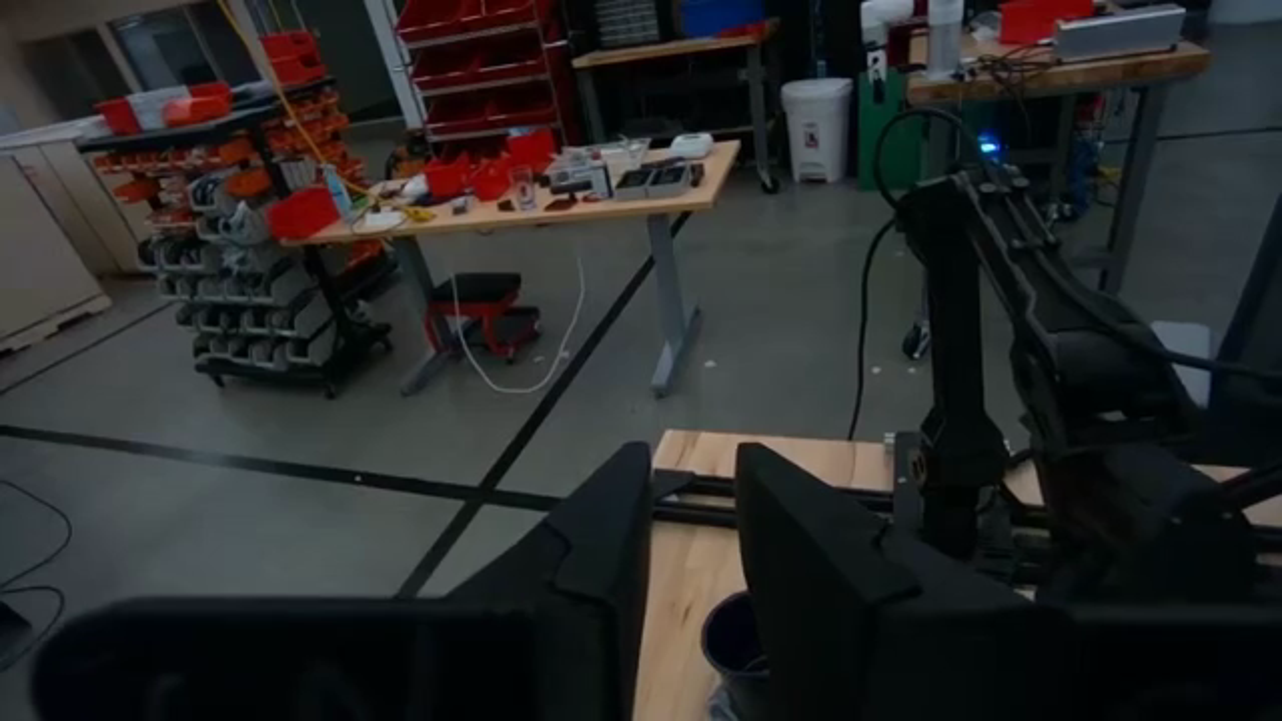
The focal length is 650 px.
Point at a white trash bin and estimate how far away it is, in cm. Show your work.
Pixel: (816, 99)
Opposite edges: (817, 81), (817, 179)
Size in pixels = 179 - 81 = 98 px
Physical size ≈ 68.7 cm
Distance = focal length * physical size / size in pixels = 650 * 68.7 / 98 = 455.7 cm
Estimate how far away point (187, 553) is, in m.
2.43
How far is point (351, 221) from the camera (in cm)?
286.5
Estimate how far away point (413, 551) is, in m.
2.22
